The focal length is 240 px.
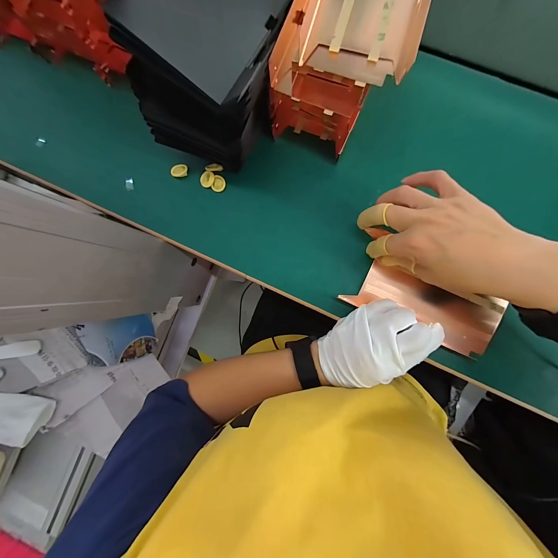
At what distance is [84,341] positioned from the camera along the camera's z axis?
0.280m

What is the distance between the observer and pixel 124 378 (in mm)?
375

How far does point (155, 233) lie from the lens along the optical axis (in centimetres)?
28.9

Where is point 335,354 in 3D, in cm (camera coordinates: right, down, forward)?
(6.1, 8.2, 25.6)

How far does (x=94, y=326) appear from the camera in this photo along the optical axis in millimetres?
287

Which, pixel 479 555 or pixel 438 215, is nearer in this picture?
pixel 479 555

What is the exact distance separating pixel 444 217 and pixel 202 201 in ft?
0.842

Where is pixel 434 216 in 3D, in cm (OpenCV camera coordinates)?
(12.2, -4.9, 18.8)

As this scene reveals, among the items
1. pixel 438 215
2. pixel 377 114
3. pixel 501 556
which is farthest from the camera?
pixel 377 114

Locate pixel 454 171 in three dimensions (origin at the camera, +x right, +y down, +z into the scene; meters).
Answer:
(0.262, -0.160, 0.356)

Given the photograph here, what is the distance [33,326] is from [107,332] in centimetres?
11.7

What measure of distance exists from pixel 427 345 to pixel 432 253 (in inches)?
3.70

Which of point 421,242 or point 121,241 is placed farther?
point 121,241

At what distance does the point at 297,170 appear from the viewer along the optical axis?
1.003 ft

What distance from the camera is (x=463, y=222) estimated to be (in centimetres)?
18.3

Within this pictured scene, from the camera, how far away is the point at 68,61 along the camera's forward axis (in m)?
0.316

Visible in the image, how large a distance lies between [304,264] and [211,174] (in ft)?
0.533

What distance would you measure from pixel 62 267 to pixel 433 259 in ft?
1.385

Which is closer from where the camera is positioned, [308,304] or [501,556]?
[501,556]

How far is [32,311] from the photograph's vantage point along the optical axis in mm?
177

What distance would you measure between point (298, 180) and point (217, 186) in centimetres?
10.4

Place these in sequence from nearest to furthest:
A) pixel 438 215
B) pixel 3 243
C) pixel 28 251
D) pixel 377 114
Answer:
pixel 438 215, pixel 3 243, pixel 28 251, pixel 377 114

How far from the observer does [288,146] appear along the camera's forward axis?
30.0 cm
